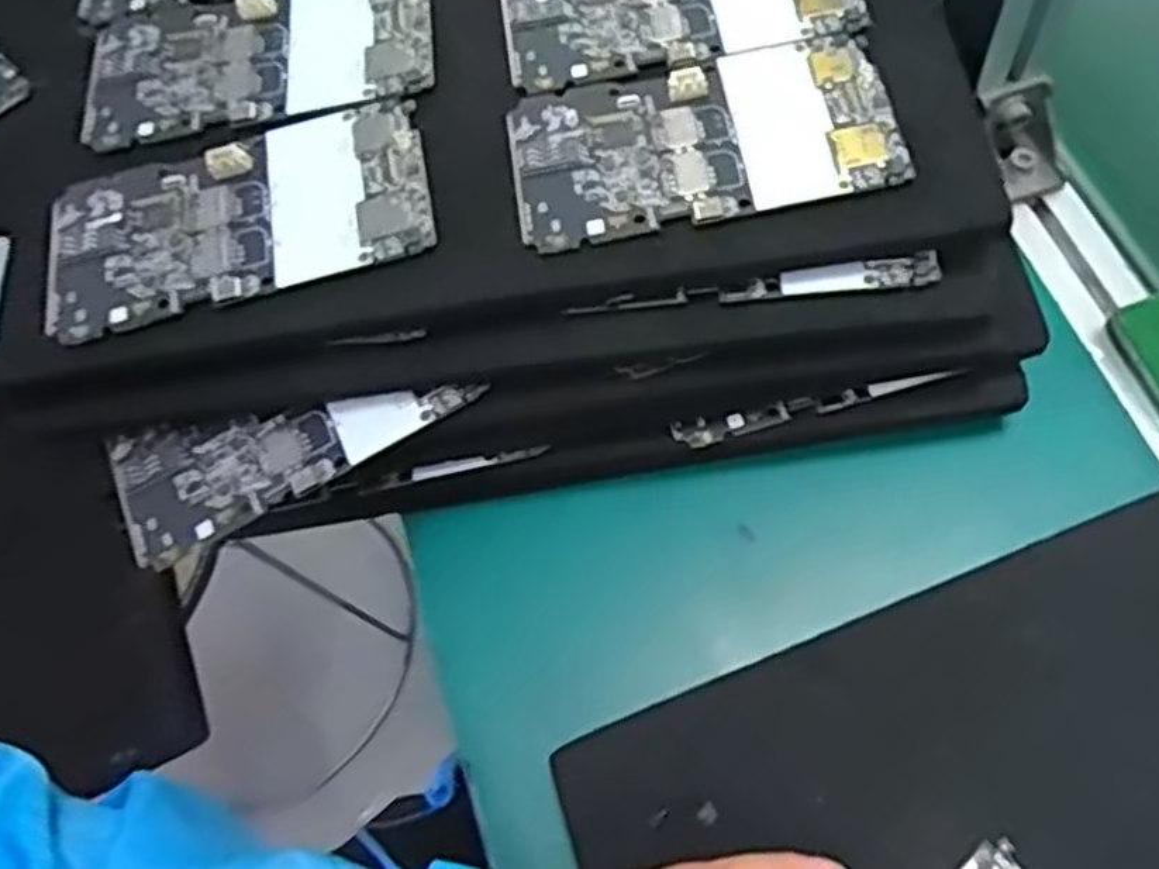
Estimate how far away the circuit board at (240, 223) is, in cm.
33.0
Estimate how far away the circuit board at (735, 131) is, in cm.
33.3
